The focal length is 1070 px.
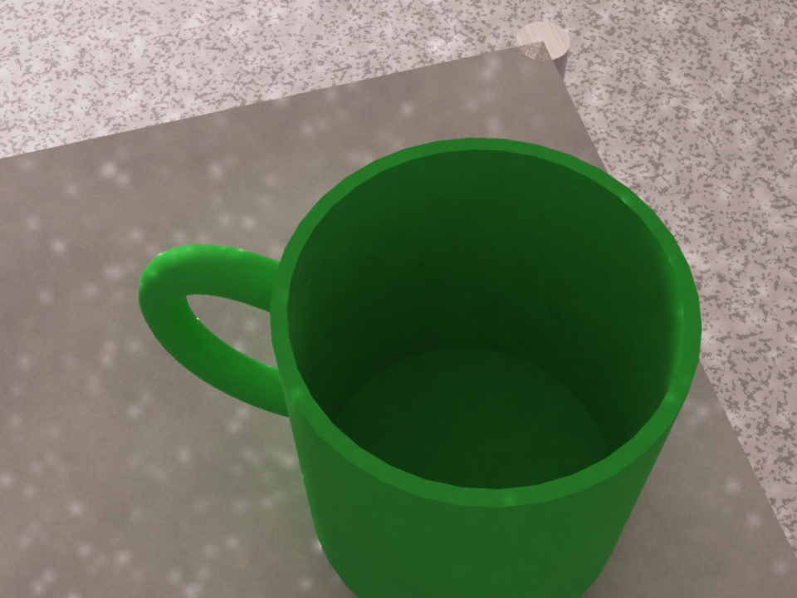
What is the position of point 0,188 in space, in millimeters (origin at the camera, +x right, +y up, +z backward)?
(-114, 31, -306)

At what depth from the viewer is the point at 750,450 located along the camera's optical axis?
3.141 feet

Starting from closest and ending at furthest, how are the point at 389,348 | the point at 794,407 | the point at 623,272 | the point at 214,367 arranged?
the point at 623,272 < the point at 214,367 < the point at 389,348 < the point at 794,407

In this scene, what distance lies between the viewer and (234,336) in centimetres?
28.0

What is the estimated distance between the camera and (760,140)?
114.5cm

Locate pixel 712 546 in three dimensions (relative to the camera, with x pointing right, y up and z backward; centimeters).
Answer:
(7.3, -5.7, -24.8)

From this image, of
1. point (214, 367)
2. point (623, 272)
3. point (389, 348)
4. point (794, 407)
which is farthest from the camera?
point (794, 407)

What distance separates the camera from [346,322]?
23.6 cm

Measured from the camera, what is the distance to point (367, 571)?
21.9 centimetres

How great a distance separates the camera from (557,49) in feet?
1.090

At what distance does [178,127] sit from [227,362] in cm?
10.2

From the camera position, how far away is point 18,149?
115.1 centimetres

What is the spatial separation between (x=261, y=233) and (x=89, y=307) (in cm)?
5.0

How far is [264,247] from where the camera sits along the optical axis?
0.966 ft

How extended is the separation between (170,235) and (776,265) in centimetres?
88.0

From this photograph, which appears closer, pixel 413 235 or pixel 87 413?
pixel 413 235

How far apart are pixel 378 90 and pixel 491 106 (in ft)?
0.113

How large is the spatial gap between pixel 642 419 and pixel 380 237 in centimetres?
6.5

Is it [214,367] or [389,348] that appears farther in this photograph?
[389,348]

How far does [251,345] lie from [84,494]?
0.055m

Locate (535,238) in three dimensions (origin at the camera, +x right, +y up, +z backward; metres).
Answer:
(0.029, 0.013, -0.227)

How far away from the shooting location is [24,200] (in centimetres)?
30.4
